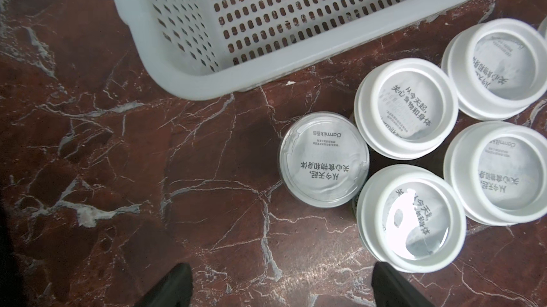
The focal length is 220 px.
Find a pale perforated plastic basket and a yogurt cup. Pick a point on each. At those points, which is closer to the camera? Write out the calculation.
Pale perforated plastic basket: pixel (238, 24), depth ≈ 23.7 cm
Yogurt cup: pixel (323, 155), depth ≈ 17.4 cm
Depths: 17.4 < 23.7
Closer to the camera: yogurt cup
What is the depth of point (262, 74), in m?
0.129
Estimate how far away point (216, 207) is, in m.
0.224
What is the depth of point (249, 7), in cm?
23.8
